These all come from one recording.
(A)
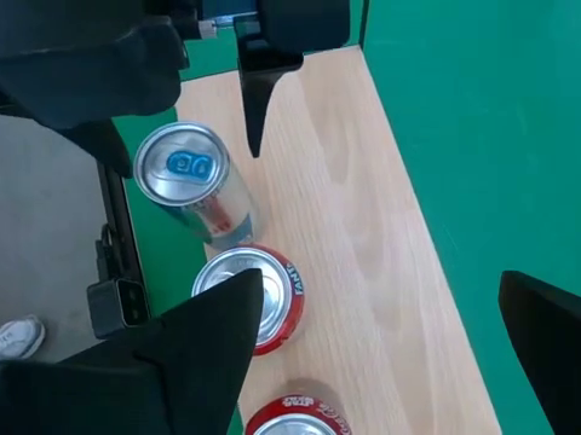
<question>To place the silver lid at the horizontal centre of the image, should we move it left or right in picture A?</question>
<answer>right</answer>
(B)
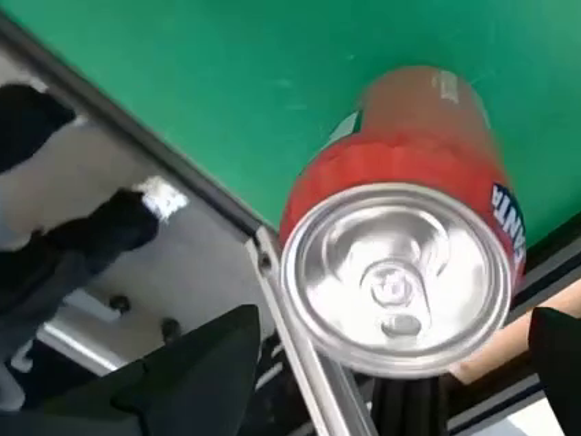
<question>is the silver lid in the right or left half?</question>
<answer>right</answer>
